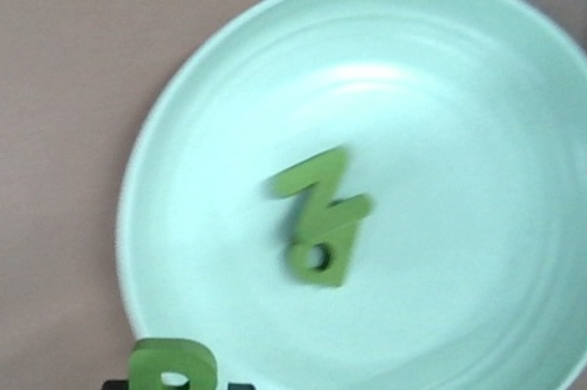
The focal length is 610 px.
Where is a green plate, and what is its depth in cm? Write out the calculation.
Location: (480, 125)
Edges: (194, 55), (579, 370)
Apparent span = sqrt((579 - 194)**2 + (370 - 55)**2) = 497 px
Actual span ~ 19.5 cm
Distance from the camera = focal length * actual span / apparent span = 610 * 19.5 / 497 = 23.9 cm
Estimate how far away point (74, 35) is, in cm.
23.4
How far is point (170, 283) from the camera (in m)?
0.240
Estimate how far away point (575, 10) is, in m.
0.243
